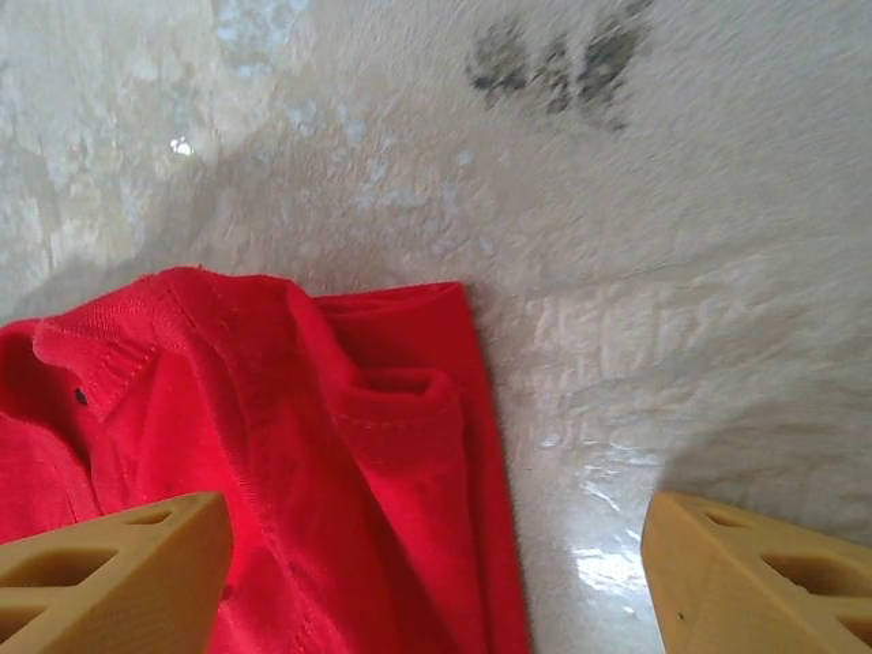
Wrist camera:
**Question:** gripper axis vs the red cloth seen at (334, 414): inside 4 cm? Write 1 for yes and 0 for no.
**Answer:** 1

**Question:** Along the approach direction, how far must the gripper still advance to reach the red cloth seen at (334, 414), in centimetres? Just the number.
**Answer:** 1.2

